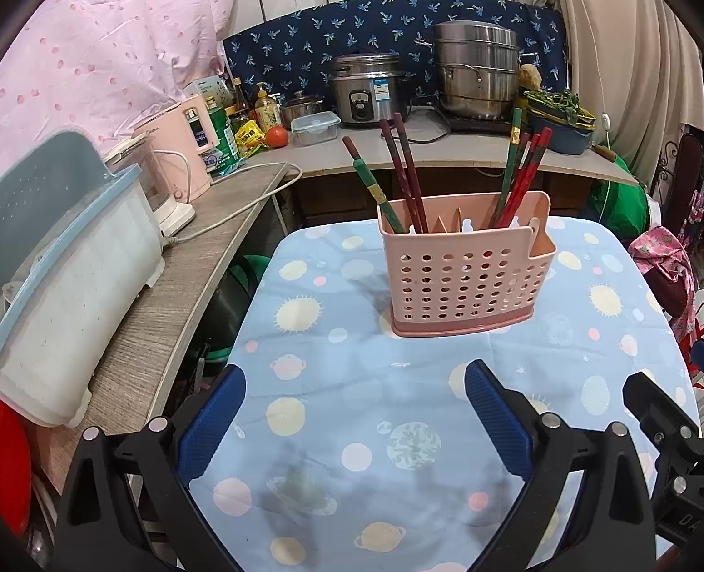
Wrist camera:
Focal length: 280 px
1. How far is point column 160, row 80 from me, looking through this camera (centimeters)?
It's roughly 53.5 cm from the lens.
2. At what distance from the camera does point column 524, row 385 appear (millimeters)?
Close to 245 mm.
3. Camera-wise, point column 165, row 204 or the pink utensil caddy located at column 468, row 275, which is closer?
It looks like the pink utensil caddy located at column 468, row 275 is nearer.
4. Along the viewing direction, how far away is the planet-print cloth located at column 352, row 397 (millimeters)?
281 mm or so.
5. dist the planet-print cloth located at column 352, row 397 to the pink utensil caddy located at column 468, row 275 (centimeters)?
17.2 cm or so.
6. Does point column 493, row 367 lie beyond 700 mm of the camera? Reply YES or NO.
NO.
